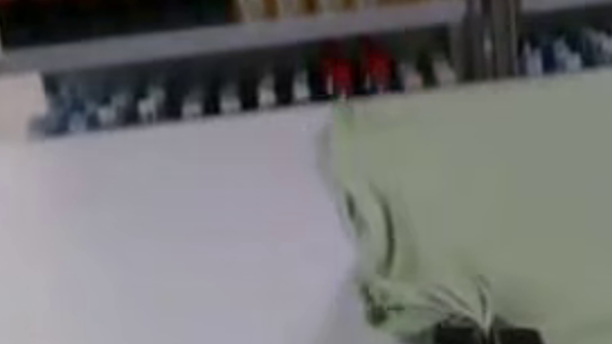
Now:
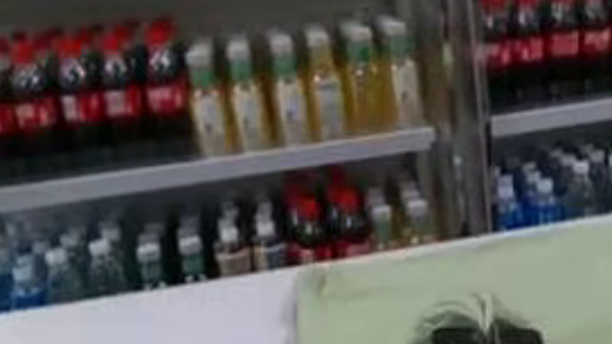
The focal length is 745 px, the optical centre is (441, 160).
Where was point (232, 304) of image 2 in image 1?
[270, 137]
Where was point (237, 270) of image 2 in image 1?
hidden
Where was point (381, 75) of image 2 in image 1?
out of view
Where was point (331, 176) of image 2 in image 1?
[365, 46]
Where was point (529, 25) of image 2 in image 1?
out of view
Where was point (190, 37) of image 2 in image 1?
out of view
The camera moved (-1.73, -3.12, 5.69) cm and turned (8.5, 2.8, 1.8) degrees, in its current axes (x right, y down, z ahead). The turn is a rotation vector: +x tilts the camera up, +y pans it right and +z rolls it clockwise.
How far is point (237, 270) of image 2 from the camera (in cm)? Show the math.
Match in image 1: hidden, so can't triangulate
Estimated depth ≈ 138.5 cm
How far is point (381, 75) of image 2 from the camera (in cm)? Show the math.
Match in image 1: out of view, so can't triangulate
Estimated depth ≈ 141.2 cm
